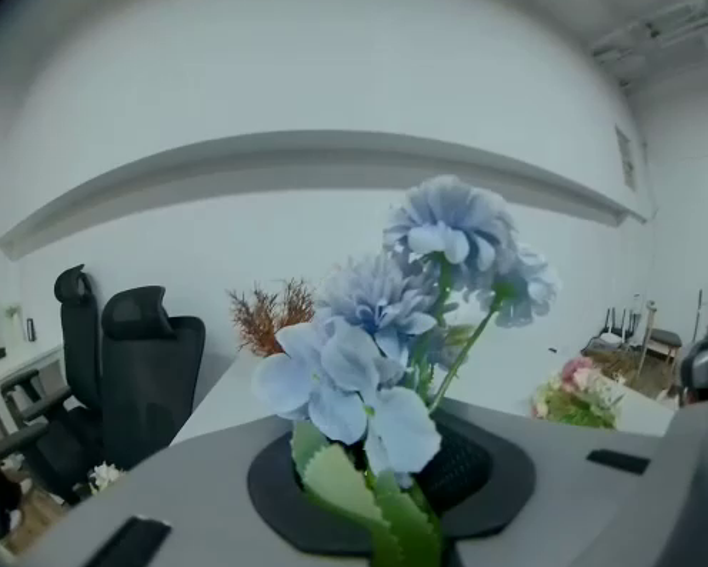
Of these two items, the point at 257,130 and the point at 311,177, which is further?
the point at 311,177

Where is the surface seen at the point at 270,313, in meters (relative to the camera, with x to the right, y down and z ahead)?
(-0.185, 0.065, 0.465)

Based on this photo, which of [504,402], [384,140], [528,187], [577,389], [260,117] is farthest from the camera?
[528,187]

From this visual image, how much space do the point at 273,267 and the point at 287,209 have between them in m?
0.23

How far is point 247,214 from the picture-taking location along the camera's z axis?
77.7cm

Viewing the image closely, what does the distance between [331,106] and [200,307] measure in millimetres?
884

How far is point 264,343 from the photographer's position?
1.509ft

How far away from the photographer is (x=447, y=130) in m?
0.66

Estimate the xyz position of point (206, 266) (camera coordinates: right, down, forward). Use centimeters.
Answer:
(-58.0, -7.1, 77.9)

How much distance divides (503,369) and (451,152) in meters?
0.81

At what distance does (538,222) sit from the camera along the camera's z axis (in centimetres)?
90.5

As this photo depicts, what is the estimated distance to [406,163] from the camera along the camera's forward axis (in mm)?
810

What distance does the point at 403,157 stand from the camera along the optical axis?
0.81m

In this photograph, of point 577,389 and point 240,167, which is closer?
point 577,389

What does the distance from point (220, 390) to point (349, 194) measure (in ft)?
2.52

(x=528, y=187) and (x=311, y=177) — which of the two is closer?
(x=311, y=177)

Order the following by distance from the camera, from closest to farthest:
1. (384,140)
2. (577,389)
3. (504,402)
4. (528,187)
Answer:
(577,389), (504,402), (384,140), (528,187)

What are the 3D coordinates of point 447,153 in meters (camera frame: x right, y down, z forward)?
(0.362, -0.535, 0.749)

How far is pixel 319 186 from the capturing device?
79.2 centimetres

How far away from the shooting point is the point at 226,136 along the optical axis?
596 millimetres

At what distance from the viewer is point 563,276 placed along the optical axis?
969 mm

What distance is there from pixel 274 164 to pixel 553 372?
114.3 cm

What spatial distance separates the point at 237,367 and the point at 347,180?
76.1cm
